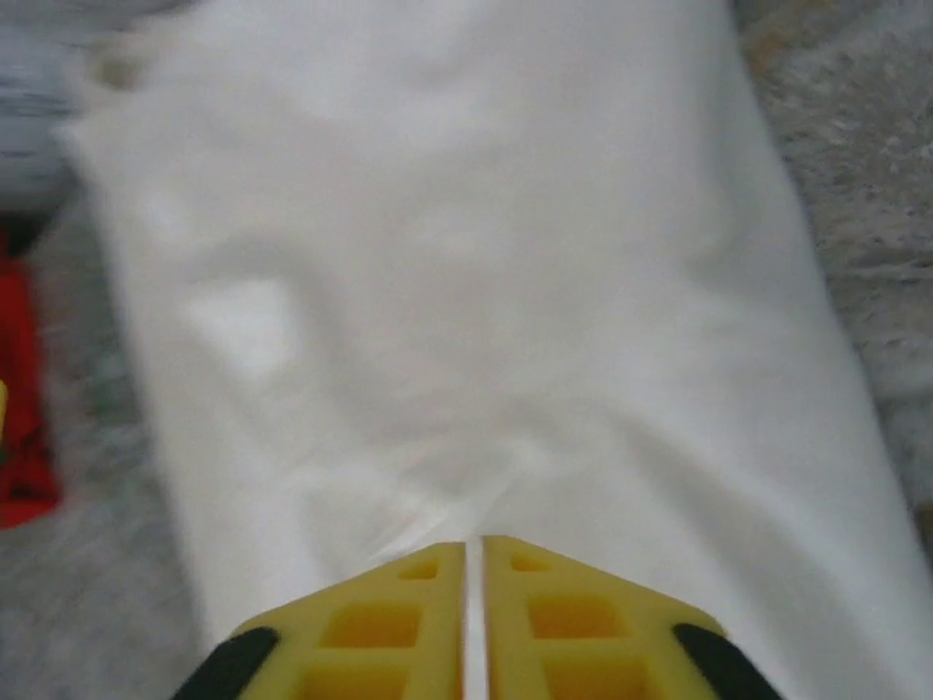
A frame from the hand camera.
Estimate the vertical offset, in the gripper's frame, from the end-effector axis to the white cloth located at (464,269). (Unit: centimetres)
2.1 up

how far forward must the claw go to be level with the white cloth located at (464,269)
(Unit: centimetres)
9.5

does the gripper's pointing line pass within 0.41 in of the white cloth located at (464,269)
no

